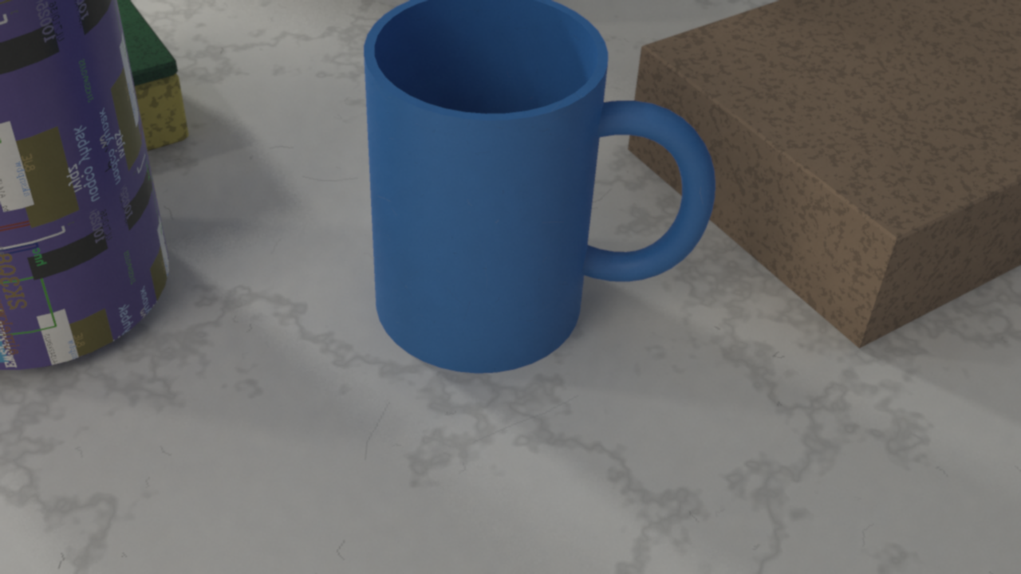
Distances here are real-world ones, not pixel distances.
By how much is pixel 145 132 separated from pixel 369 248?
10.2 centimetres

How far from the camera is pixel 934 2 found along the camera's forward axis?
0.474 m

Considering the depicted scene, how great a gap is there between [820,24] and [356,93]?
0.186 metres

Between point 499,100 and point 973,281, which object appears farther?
point 973,281

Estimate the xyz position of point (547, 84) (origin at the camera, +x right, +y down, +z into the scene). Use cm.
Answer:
(1.2, -6.4, 38.2)

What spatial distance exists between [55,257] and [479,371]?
13.1 cm

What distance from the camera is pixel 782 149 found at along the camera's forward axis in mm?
399

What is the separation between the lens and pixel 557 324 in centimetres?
38.6

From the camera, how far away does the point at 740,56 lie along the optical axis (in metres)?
0.440

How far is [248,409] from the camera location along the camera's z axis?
37.1cm

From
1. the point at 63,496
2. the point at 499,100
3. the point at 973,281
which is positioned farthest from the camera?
the point at 973,281

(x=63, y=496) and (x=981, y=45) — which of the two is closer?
(x=63, y=496)

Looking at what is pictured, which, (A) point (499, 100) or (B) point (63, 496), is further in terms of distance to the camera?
(A) point (499, 100)

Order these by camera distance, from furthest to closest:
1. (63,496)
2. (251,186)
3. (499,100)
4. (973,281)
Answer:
(251,186) → (973,281) → (499,100) → (63,496)

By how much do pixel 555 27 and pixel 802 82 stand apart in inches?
4.30

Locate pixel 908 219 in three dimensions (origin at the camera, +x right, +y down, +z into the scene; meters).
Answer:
(0.123, -0.021, 0.375)

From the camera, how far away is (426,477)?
35.5 centimetres

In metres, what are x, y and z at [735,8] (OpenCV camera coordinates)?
(0.104, -0.129, 0.560)

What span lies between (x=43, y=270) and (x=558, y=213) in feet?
0.490

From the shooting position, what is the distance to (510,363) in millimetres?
385

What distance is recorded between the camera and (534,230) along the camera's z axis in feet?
1.148

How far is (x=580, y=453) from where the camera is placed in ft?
1.193

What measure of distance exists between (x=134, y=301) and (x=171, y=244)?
4.7cm
